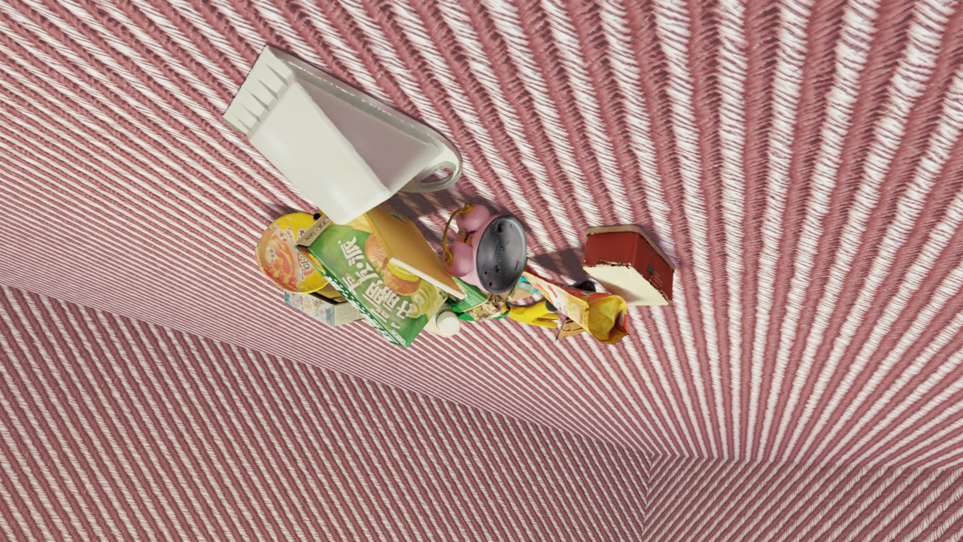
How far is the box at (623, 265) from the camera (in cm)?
103.0
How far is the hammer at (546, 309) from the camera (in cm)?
135.2
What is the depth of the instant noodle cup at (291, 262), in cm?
122.0
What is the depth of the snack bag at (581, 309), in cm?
111.3
